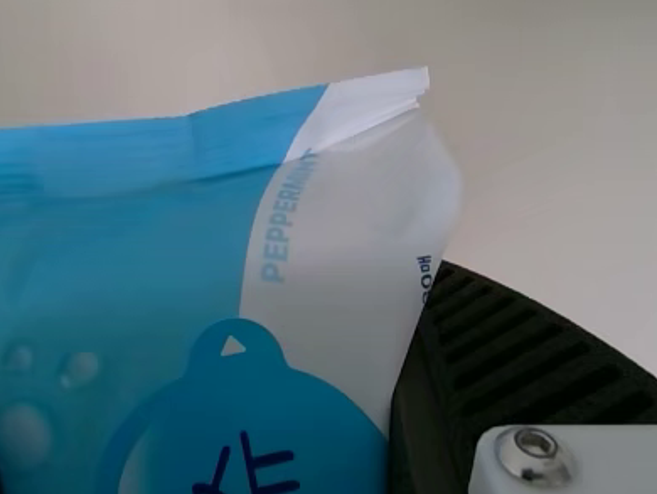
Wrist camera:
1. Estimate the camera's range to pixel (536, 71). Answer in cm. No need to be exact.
31
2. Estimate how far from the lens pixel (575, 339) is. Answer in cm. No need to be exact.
10
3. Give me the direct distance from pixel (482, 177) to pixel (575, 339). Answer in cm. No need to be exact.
22
